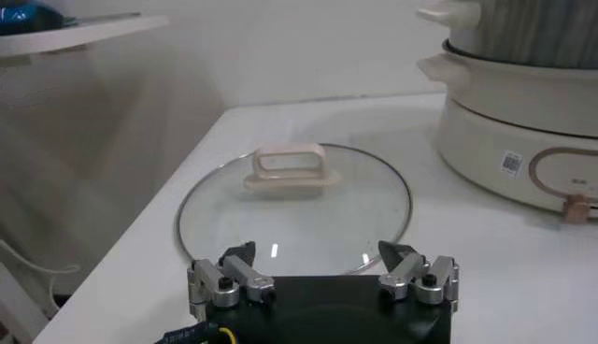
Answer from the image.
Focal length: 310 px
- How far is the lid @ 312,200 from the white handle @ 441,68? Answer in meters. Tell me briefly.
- Measured in 3D, the distance from the lid @ 312,200 to the white handle @ 441,68 is 0.215 meters.
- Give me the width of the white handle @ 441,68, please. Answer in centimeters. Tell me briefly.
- The white handle @ 441,68 measures 3.0 centimeters across.
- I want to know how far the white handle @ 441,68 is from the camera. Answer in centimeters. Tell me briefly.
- Measured from the camera, the white handle @ 441,68 is 35.1 centimeters away.
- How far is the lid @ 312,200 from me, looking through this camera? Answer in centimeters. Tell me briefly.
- In this image, the depth of the lid @ 312,200 is roughly 37.8 centimeters.
